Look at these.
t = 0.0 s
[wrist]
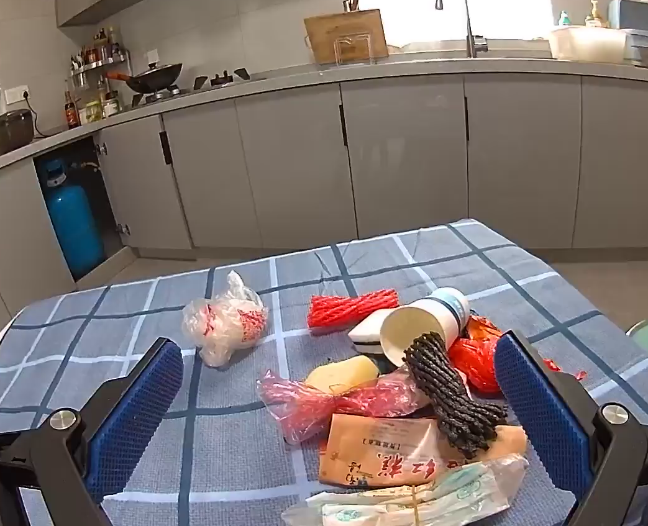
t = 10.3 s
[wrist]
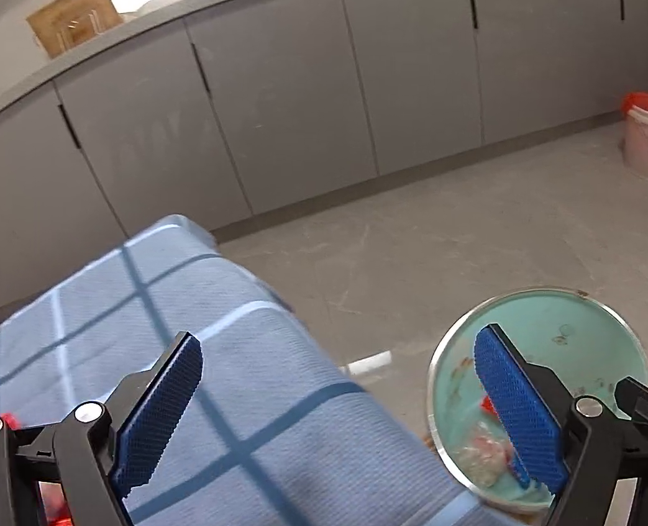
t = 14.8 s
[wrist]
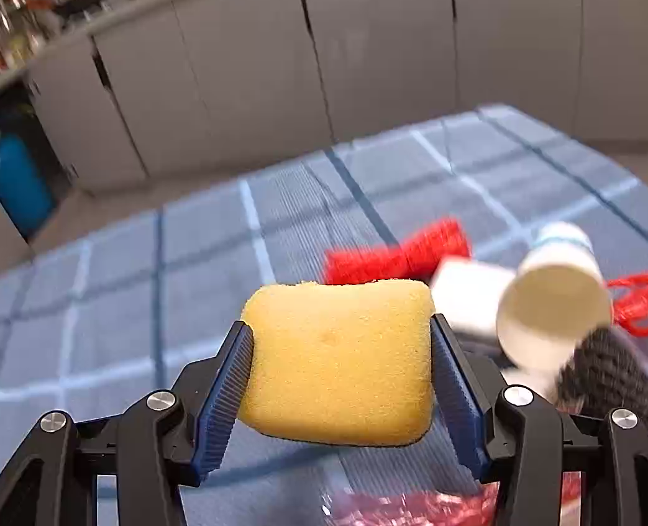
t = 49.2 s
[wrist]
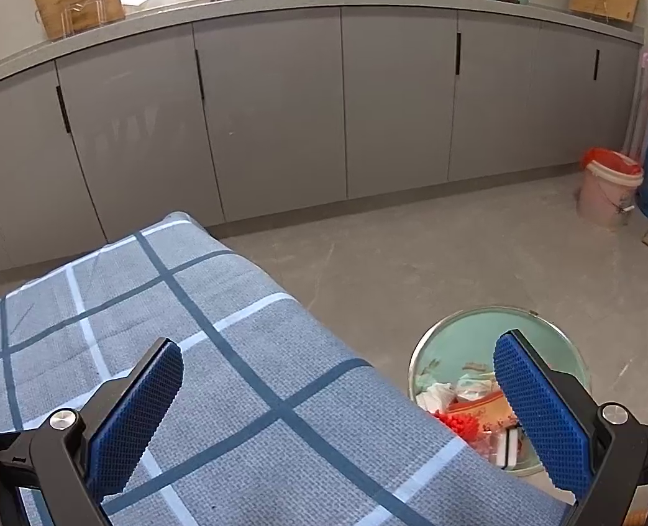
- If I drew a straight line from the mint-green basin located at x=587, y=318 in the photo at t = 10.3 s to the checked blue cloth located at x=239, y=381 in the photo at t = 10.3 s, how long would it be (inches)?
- 13.4 inches
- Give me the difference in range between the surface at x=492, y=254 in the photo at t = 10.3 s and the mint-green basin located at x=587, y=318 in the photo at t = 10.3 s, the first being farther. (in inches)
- 25.0 inches
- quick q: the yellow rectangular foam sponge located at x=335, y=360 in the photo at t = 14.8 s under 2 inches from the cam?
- no
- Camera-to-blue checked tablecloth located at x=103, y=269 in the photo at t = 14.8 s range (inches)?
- 14.7 inches
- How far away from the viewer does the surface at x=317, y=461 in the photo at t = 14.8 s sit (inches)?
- 8.0 inches
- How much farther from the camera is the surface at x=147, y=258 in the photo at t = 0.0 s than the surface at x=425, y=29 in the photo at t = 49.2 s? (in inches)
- 37.7 inches
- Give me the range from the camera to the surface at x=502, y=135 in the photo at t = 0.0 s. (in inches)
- 45.6 inches
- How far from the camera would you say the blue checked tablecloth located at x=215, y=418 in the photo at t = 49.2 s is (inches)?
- 10.4 inches
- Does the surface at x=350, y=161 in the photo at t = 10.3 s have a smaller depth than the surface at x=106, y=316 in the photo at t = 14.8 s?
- no
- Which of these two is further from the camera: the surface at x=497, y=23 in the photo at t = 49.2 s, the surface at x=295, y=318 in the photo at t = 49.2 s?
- the surface at x=497, y=23 in the photo at t = 49.2 s
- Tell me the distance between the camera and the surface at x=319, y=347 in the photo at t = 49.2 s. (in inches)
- 12.4 inches
